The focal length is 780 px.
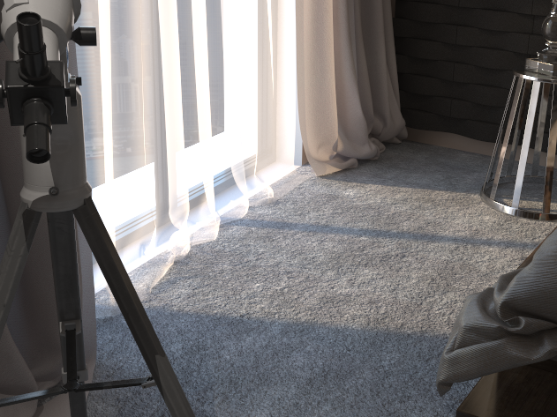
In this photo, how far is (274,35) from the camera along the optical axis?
3.38 metres

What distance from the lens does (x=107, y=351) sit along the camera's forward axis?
2308mm

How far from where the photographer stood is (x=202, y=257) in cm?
289

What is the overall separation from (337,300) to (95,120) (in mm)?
928

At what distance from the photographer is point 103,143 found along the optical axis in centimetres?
240

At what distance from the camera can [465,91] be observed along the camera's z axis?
4.06 m

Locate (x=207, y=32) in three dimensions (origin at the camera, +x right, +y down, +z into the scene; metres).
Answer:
(-0.25, -0.64, 2.89)

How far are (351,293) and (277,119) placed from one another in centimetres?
118

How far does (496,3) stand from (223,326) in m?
2.36

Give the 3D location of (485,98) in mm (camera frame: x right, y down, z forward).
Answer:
(1081, -581, 3971)

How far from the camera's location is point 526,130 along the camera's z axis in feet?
10.5

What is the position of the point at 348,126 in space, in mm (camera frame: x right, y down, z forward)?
(343, -406, 3842)

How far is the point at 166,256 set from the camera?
2873mm

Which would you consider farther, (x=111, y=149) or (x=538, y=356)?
(x=111, y=149)

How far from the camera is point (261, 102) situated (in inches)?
132

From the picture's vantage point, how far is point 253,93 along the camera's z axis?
10.5ft

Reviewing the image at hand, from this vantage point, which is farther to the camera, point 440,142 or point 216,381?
point 440,142

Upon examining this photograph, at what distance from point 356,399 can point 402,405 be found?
12 cm

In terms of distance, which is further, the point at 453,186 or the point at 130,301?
the point at 453,186

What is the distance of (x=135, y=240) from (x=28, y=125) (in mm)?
1894

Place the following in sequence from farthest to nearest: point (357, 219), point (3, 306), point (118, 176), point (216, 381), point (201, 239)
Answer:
point (357, 219), point (201, 239), point (118, 176), point (216, 381), point (3, 306)

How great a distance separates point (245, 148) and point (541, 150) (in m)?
1.61

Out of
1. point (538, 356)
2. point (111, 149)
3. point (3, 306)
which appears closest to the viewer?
point (3, 306)
